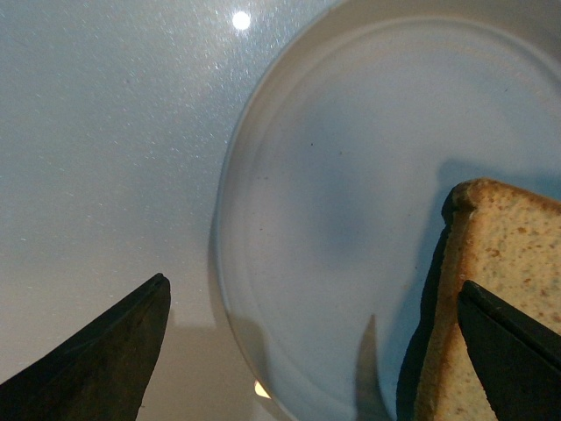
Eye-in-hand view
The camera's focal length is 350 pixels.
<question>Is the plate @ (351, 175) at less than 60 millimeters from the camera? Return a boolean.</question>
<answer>false</answer>
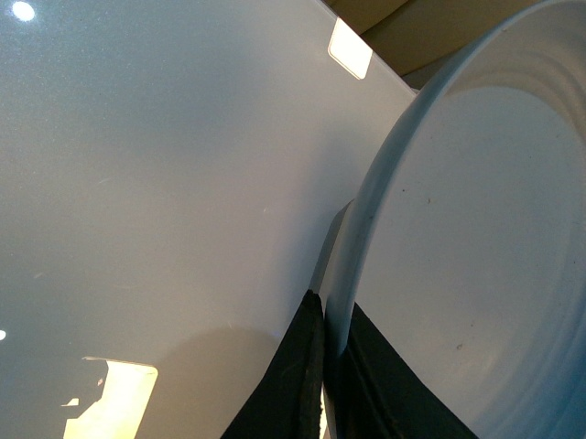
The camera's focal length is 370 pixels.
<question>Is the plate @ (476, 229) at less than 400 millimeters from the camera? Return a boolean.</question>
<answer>true</answer>
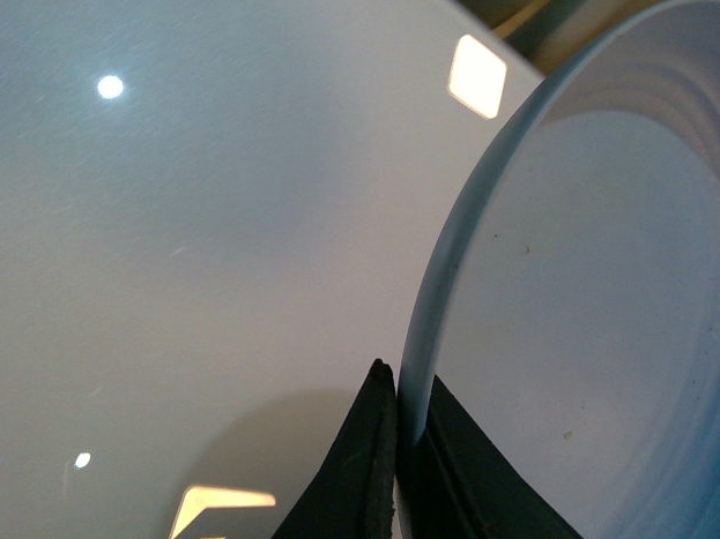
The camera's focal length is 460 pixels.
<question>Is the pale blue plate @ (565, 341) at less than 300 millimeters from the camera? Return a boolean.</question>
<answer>true</answer>
